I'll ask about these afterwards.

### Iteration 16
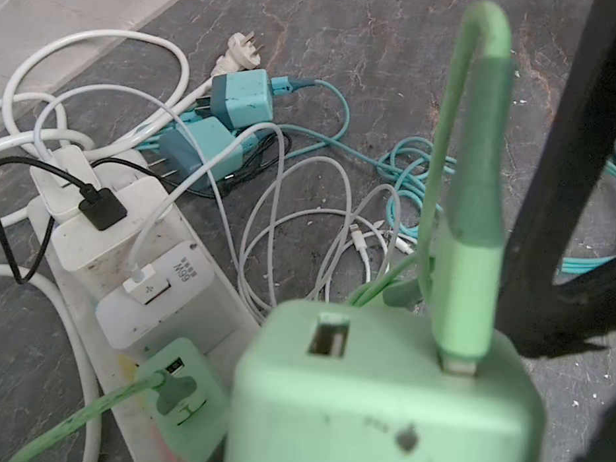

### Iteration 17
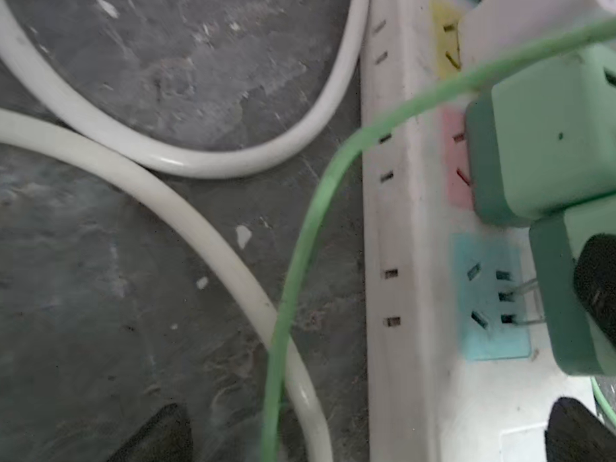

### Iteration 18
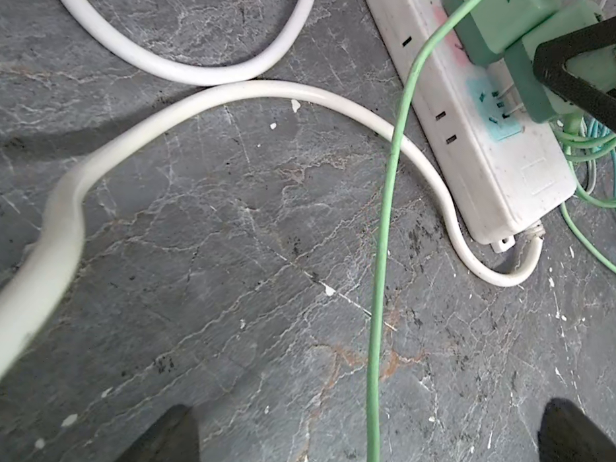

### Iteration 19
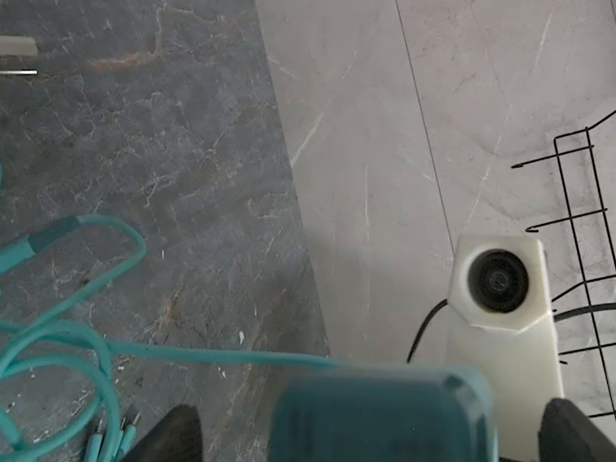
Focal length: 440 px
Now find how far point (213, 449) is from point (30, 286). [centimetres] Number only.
18.2

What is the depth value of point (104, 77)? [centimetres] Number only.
32.8

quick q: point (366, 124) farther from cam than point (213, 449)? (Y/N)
Y

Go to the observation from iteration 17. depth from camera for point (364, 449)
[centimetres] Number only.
13.7

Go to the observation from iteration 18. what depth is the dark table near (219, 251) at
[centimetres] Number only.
16.6

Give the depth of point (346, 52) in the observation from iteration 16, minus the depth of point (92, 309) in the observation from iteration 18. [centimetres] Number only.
28.5

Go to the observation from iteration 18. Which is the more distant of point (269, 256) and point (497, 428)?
point (497, 428)

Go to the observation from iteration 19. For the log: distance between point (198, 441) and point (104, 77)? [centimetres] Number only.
29.5

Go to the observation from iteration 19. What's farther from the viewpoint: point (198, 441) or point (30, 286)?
point (30, 286)

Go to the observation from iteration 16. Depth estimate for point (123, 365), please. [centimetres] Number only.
25.7

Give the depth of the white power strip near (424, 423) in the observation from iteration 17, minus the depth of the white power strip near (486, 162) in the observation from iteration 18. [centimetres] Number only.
-9.2

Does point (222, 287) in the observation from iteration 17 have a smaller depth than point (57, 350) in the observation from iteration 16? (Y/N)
Y

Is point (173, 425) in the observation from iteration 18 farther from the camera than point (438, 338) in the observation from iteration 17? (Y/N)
N

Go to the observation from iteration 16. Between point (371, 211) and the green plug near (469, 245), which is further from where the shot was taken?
point (371, 211)

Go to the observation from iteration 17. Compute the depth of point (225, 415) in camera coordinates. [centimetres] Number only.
12.1

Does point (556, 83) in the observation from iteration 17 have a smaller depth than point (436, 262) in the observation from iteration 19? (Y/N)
Y

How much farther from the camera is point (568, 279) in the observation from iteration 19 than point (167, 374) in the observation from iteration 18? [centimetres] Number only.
39.2

